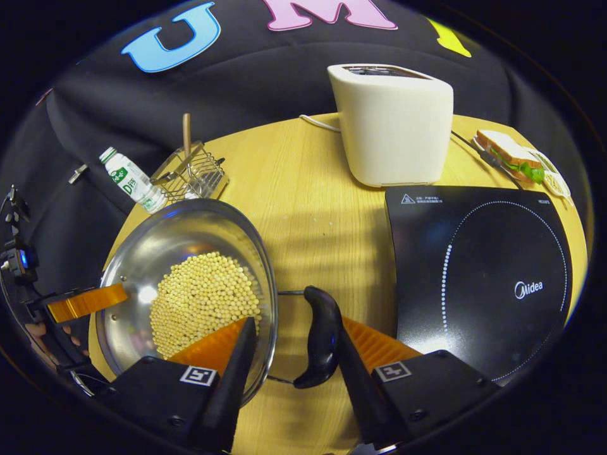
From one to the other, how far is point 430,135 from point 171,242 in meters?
0.360

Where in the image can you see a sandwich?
(506, 151)

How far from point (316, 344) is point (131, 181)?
0.440 metres

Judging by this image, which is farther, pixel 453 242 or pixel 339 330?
pixel 453 242

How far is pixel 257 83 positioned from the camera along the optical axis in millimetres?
419

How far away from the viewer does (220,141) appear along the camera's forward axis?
1.661 ft

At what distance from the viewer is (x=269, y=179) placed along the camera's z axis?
0.333 m

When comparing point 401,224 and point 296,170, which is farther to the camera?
point 296,170

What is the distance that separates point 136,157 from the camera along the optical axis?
0.583 meters

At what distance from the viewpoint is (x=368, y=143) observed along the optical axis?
0.200 meters

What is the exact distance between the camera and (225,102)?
1.521 ft

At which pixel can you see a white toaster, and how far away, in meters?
[396, 127], 0.167 meters

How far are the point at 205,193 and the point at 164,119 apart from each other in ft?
1.576

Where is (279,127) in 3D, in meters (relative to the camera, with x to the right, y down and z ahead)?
(-0.055, -0.284, 0.454)

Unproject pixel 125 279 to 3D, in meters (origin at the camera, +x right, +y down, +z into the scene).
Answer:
(-0.263, 0.087, 0.206)

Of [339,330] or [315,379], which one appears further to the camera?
[339,330]

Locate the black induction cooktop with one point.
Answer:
(484, 278)

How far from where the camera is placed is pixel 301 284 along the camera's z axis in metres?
0.208

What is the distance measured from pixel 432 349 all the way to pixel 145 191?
51.8cm

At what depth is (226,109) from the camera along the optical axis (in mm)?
487
